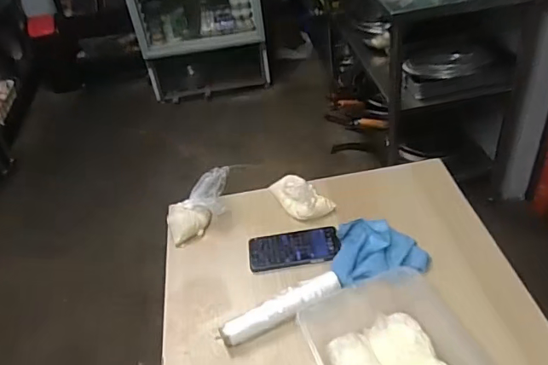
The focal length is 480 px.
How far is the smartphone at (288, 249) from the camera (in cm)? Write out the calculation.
Edges: (248, 256), (339, 241)
Actual size across the line of sight ≈ 17.1 cm
Size in pixels = √((339 − 248)² + (256 − 241)²) = 92 px
Distance from the camera = focal length × actual size / size in pixels = 480 × 17.1 / 92 = 89.2 cm
